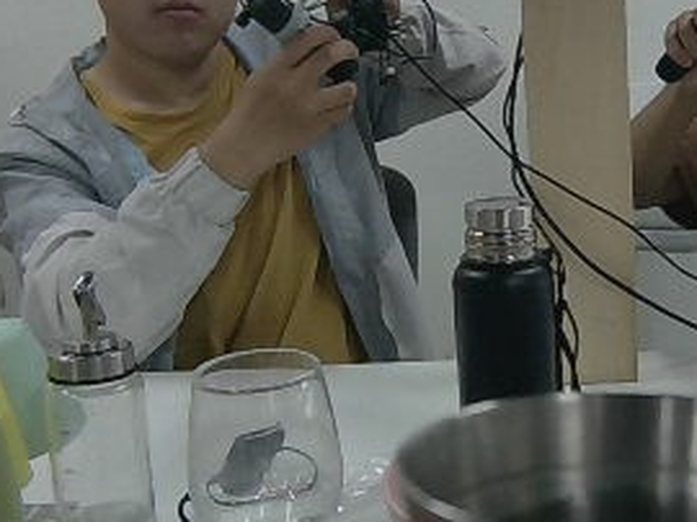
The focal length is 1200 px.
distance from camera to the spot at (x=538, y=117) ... 1065 mm
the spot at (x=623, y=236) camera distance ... 1077 mm
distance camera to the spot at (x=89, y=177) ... 1404 mm
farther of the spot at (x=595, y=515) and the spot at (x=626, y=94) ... the spot at (x=626, y=94)
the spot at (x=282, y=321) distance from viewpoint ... 1457 mm
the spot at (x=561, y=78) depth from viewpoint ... 1055 mm
